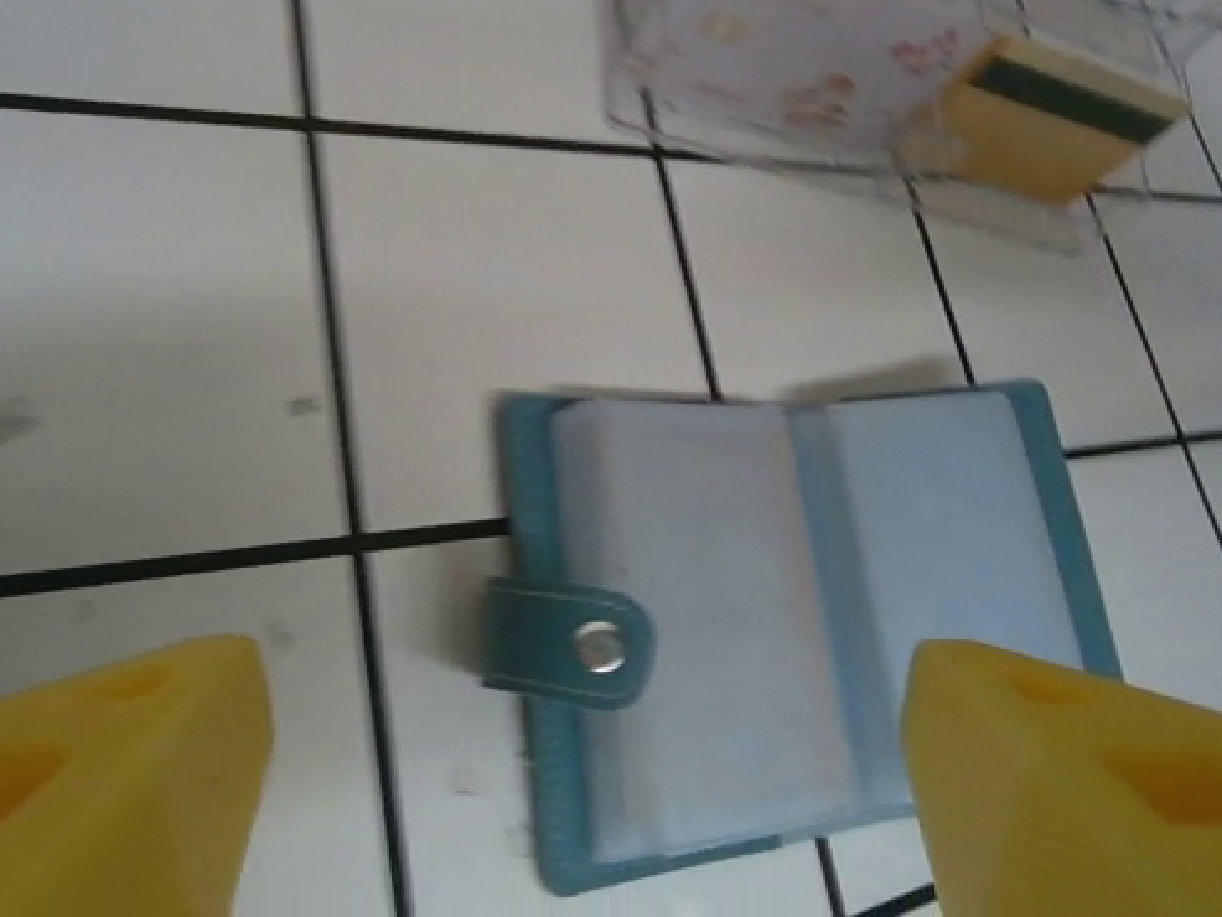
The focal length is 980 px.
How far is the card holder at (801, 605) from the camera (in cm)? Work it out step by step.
Actual span ≈ 10.0 cm
Opposite edges: (741, 405), (838, 830)
Span in the image = √((838 - 741)² + (830 - 405)²) = 436 px
Depth = focal length × actual span / span in the image = 980 × 10.0 / 436 = 22.5 cm
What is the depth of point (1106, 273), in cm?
36.1
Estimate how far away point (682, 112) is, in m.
0.292
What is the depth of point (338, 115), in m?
0.238
